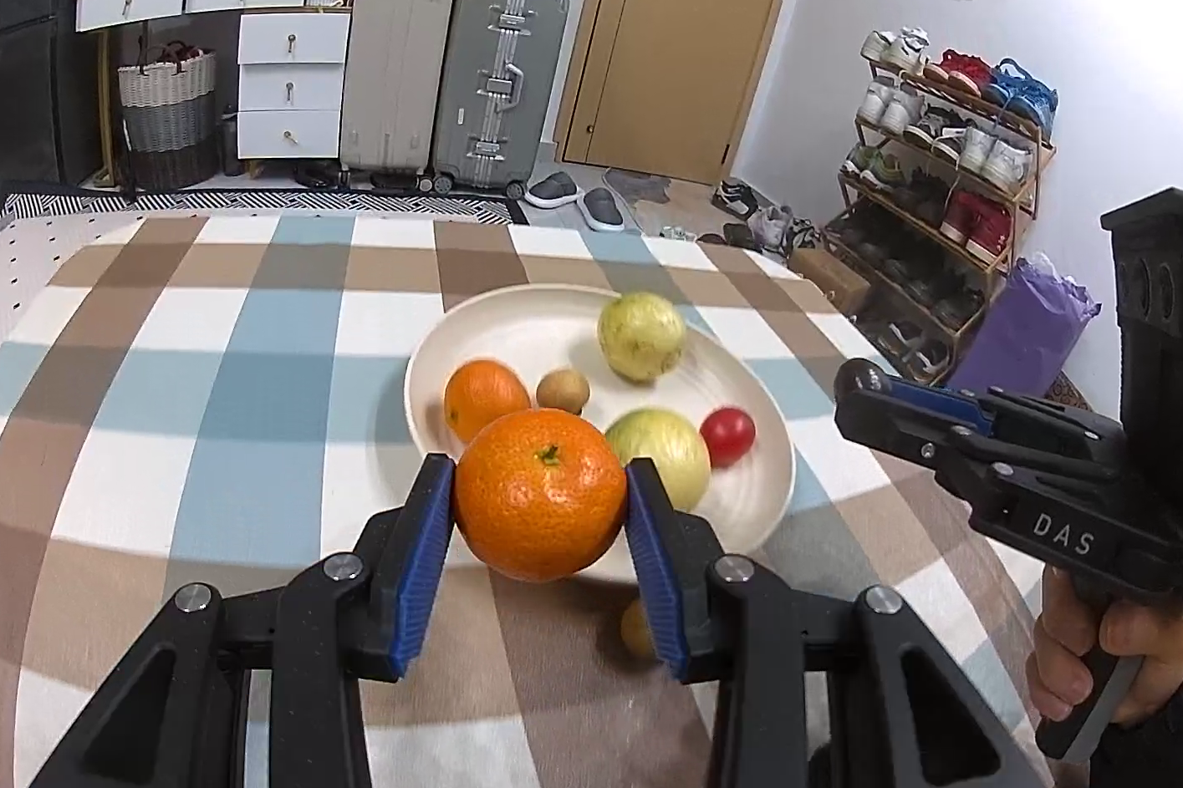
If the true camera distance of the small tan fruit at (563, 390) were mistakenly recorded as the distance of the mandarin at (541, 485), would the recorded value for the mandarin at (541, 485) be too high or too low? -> too high
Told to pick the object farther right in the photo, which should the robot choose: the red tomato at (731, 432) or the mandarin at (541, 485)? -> the red tomato
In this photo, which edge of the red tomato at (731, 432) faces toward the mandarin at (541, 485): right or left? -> left
